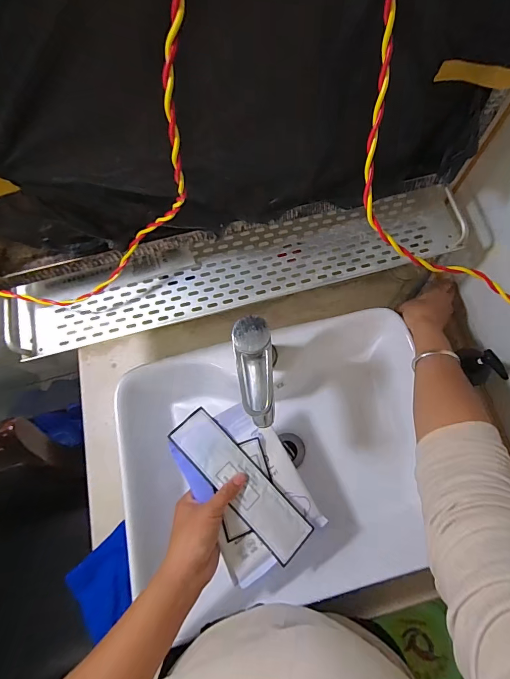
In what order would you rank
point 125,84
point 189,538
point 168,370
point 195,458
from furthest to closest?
point 168,370, point 195,458, point 189,538, point 125,84

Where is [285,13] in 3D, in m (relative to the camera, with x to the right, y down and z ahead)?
(0.026, -0.277, 0.288)

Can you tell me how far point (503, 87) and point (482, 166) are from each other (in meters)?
0.177

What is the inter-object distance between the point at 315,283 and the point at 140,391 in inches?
12.29

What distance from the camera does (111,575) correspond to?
0.640 meters

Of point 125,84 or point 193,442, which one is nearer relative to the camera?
point 125,84

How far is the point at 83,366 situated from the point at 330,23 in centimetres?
65.6

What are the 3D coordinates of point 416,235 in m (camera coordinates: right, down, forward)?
(0.224, -0.145, 0.471)

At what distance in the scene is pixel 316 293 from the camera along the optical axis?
71.7 centimetres

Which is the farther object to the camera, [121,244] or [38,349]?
[38,349]

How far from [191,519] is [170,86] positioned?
0.439 metres

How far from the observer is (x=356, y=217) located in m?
0.483

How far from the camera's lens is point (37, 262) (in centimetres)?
43.1

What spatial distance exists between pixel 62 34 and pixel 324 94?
23.1 centimetres

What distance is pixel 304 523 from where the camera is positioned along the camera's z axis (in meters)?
0.494

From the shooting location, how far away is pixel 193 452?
0.504 meters

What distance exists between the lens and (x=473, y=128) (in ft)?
1.103

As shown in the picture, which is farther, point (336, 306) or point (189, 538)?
point (336, 306)

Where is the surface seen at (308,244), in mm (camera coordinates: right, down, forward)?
(75, -132, 484)

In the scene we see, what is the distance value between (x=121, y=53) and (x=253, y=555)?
529 mm

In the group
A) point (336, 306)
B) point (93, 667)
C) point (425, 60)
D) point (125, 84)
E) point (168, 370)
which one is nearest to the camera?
point (125, 84)

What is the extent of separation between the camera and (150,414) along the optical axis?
1.922ft

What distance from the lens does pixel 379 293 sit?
2.284 ft
